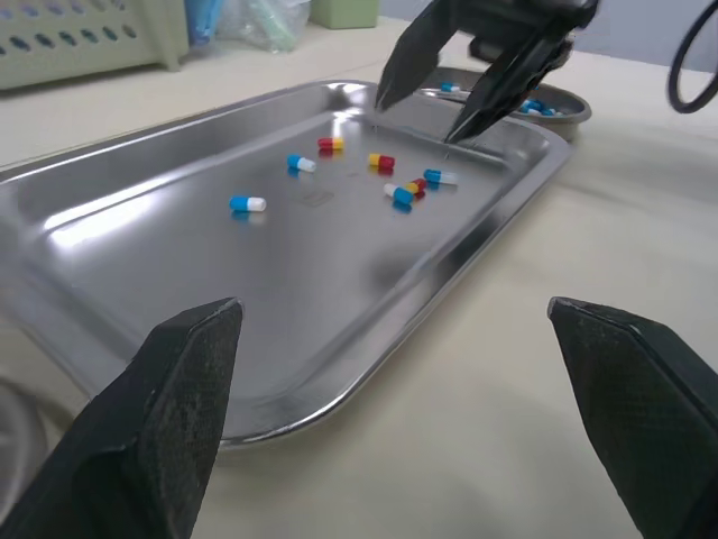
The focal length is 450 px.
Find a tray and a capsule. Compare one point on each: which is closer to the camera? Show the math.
Tray: pixel (120, 235), depth ≈ 21.7 cm
Capsule: pixel (399, 195), depth ≈ 25.8 cm
Compare the depths: 21.7 < 25.8
Closer: tray
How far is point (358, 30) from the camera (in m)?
0.693
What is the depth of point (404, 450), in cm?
13.4
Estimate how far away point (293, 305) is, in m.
0.182
